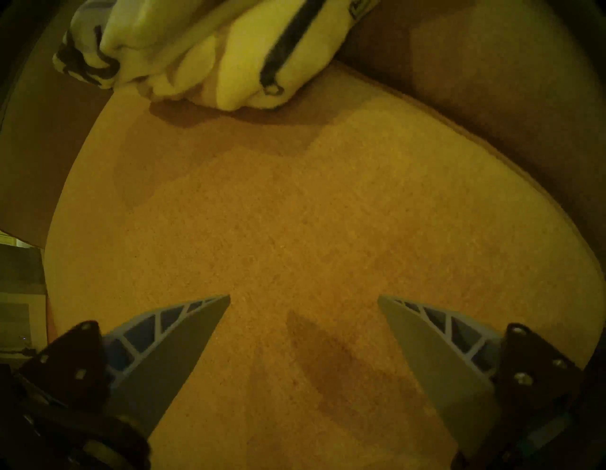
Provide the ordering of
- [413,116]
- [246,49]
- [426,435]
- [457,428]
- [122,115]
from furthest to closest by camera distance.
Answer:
[122,115] → [413,116] → [246,49] → [426,435] → [457,428]

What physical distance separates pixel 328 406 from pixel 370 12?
308mm

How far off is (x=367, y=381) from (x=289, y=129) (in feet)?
0.59

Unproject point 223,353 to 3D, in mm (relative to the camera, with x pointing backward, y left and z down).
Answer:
(-157, 57, 85)

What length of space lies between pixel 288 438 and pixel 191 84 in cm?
27.1

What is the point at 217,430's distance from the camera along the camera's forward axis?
15.1cm

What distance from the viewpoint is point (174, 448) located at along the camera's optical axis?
0.541ft

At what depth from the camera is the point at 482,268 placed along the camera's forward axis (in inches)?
4.79

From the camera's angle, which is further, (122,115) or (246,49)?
(122,115)

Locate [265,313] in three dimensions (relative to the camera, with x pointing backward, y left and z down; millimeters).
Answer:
(-152, 25, 52)

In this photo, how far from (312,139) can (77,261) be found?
33.5cm

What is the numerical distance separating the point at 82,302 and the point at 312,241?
1.008ft

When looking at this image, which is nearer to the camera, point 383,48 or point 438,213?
point 438,213

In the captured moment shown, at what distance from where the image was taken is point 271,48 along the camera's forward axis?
0.13 m

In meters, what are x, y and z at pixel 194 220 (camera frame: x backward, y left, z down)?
(-0.185, 0.089, -0.013)

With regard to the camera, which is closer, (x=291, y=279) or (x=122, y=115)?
(x=291, y=279)

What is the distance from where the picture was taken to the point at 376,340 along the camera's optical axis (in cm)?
12.7

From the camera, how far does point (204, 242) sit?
178mm

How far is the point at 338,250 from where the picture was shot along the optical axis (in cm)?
14.4

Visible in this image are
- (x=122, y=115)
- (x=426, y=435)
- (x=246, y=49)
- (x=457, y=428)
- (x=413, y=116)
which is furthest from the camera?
(x=122, y=115)

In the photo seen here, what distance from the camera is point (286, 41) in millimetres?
128

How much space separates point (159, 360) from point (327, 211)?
121 millimetres

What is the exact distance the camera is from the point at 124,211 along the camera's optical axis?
220 millimetres
